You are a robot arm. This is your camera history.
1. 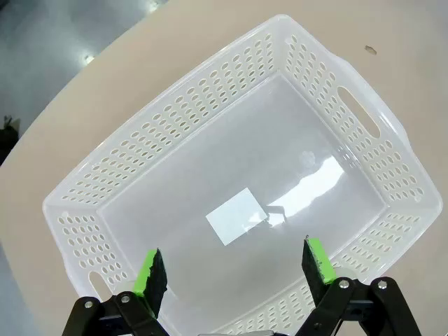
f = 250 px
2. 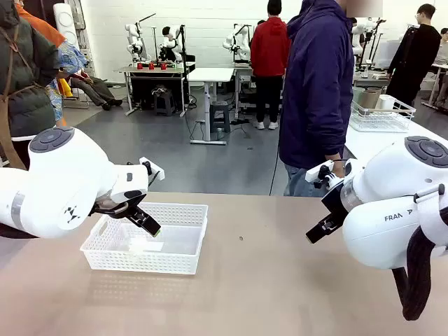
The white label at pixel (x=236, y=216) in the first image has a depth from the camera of 24.4 cm.
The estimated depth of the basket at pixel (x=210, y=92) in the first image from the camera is 22.0 cm.
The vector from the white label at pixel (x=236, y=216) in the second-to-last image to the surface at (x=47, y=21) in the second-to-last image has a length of 215.0 cm.
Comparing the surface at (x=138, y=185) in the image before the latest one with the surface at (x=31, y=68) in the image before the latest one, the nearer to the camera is the surface at (x=138, y=185) in the image before the latest one.
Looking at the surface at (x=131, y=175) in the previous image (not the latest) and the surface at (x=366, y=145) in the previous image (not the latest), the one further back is the surface at (x=131, y=175) in the previous image (not the latest).
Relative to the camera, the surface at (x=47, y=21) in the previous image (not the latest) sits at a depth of 138.8 cm.
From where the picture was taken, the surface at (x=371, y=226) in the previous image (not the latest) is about 23.2 cm away.
